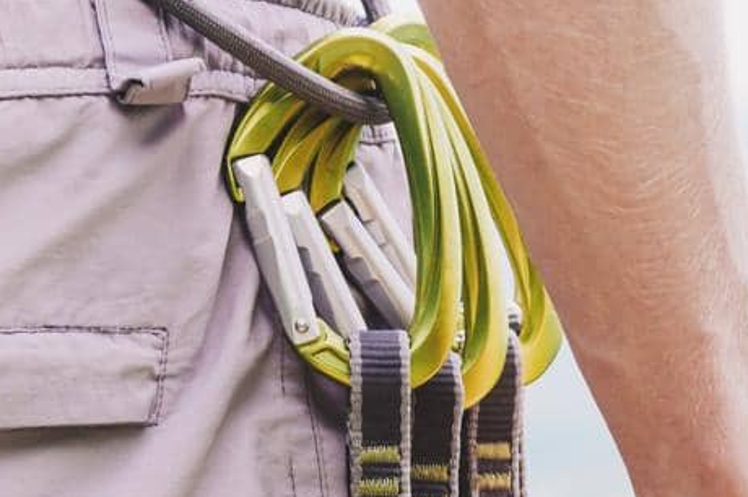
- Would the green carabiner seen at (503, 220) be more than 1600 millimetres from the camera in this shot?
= No
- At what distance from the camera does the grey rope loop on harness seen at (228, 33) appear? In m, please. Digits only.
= 0.992
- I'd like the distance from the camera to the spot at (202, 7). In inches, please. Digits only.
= 39.2
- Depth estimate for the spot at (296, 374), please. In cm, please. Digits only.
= 99.9
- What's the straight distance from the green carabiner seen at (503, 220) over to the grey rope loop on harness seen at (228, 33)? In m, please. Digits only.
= 0.117
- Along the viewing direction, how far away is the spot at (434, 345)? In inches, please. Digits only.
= 39.0
